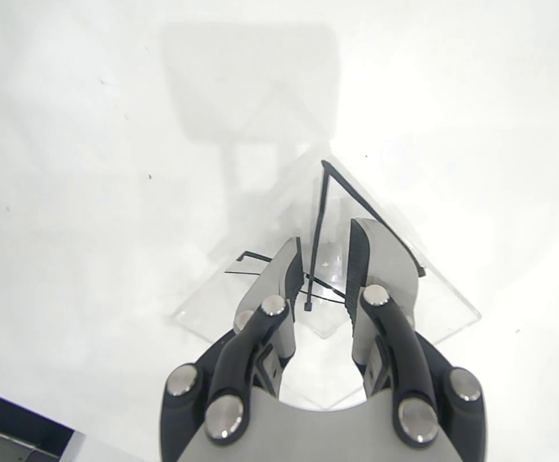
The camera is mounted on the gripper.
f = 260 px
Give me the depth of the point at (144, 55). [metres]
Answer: The depth is 0.112 m.
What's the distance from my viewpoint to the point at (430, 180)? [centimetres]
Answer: The depth is 11.2 cm.
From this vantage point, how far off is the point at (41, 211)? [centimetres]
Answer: Looks like 14.8 cm.
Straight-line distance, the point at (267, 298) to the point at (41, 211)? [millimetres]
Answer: My estimate is 129 mm.
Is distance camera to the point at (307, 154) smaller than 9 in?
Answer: yes
